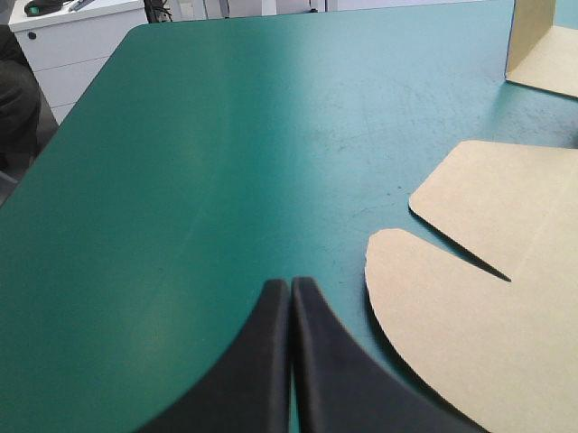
1. How far back from the lens is pixel (217, 353)?
11.7 inches
2. Of pixel (355, 264) and pixel (202, 96), which is a longer way from the camera?
Pixel (202, 96)
3. I want to know how far pixel (496, 136) is from pixel (279, 320).
16.6 inches
4. Now find how far pixel (355, 264) is from pixel (204, 318).
4.7 inches
5. When you look at this photo, can you tell me which of the two, pixel (204, 318) or pixel (279, 320), is positioned farther away from the camera that took it?
Pixel (204, 318)
6. Tell me if pixel (496, 136) is farther away than pixel (422, 308). Reply YES or NO.
YES
